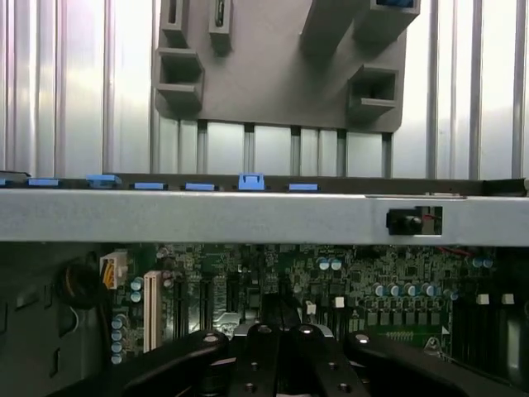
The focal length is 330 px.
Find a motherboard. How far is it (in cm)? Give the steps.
Position in the image: (173, 289)
Endpoints: (112, 304), (460, 294)
Apparent size = sqrt((460 - 112)**2 + (304 - 294)**2) = 348 px
Actual size ~ 27.7 cm
Distance = focal length * actual size / apparent size = 330 * 27.7 / 348 = 26.3 cm
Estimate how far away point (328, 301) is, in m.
0.25
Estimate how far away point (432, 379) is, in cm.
8.1
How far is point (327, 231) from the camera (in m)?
0.11
